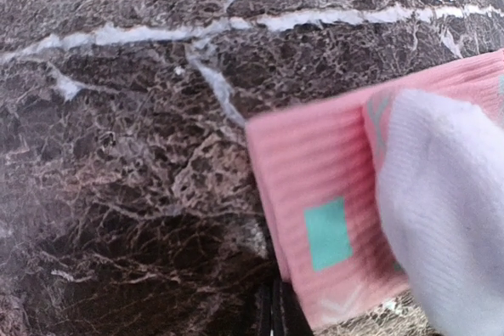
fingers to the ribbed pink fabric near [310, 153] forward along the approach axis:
21 millimeters
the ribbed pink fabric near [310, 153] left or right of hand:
right
